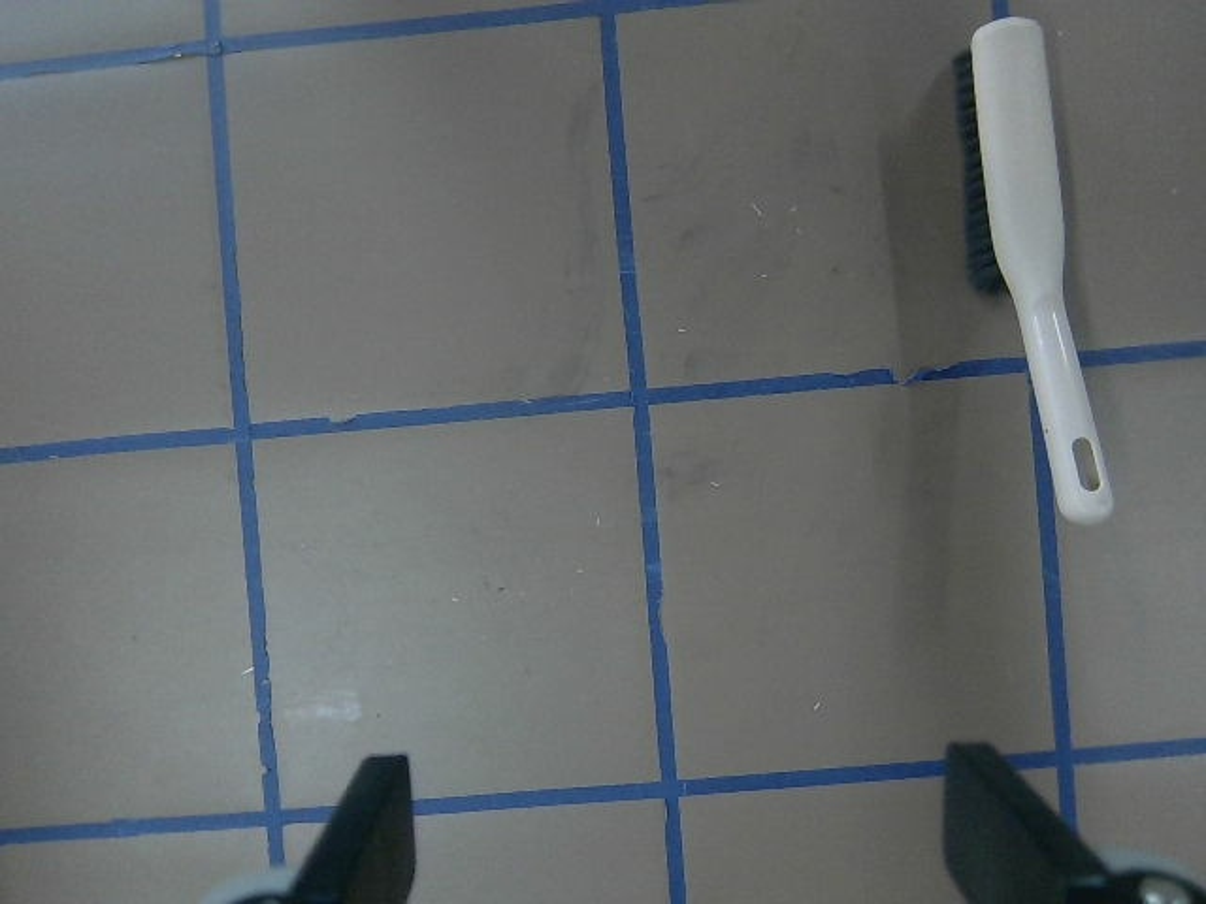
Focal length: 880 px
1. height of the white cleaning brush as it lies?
9.0 cm
